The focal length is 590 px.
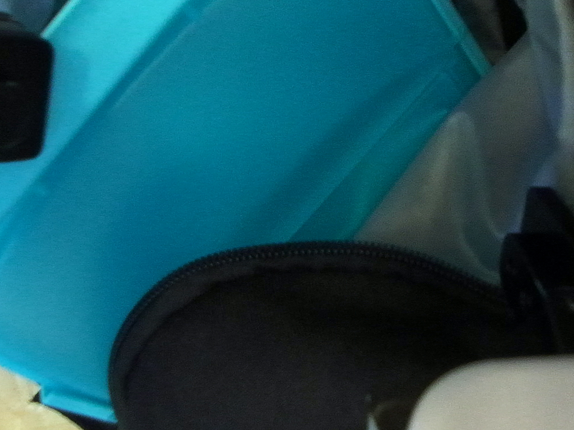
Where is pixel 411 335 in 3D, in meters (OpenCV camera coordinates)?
(0.031, 0.030, 0.144)

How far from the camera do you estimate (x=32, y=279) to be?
0.180 metres

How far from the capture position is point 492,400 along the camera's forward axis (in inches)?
2.85

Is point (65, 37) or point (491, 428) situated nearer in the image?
point (491, 428)

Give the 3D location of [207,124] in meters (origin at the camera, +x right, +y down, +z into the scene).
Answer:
(-0.023, -0.026, 0.174)

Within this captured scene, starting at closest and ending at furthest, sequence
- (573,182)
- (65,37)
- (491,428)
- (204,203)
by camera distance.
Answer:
(491,428), (573,182), (65,37), (204,203)

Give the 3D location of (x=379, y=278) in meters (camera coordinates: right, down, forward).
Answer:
(0.024, 0.016, 0.151)

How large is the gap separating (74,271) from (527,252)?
129 mm

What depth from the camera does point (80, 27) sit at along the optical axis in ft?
0.509

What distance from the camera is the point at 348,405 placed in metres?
0.145

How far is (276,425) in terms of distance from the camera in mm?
154

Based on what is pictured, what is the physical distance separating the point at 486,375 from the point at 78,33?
0.428 feet

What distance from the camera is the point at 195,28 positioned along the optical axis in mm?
161

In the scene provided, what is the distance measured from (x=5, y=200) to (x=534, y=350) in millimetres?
138

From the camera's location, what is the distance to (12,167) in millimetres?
163

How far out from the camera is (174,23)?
16.3 cm

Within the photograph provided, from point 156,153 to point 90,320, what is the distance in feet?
0.191

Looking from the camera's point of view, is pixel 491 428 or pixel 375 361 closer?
pixel 491 428

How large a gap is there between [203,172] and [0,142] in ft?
0.180

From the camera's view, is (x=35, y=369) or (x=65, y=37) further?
(x=35, y=369)

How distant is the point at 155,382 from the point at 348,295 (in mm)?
62

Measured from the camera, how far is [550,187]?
142 mm

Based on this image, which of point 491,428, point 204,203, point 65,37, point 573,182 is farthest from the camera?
point 204,203
